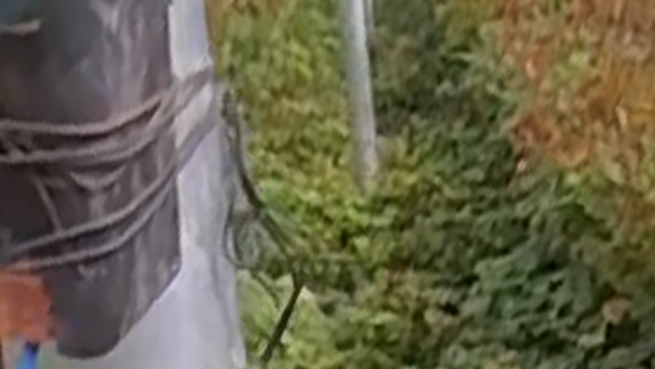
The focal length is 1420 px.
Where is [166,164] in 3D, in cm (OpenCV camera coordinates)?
(-3.8, -0.5, 33.6)

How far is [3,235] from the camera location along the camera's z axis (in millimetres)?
309

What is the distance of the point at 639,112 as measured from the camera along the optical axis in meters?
2.669

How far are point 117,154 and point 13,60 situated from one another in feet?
0.095

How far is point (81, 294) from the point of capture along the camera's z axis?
308 millimetres

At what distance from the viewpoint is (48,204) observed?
302 mm

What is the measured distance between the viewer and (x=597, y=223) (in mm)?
2557

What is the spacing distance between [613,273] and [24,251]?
2.443 meters

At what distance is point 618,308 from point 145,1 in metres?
2.353

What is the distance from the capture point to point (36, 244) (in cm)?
30.7

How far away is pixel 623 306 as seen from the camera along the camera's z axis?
8.443 feet

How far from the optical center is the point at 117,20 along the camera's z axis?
0.303 meters

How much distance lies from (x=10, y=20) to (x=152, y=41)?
4.0 cm

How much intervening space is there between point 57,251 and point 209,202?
85mm

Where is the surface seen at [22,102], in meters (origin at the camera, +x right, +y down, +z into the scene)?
(-0.063, -0.017, 0.298)

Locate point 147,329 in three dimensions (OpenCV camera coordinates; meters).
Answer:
(-0.047, 0.038, 0.376)

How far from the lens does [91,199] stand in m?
0.301
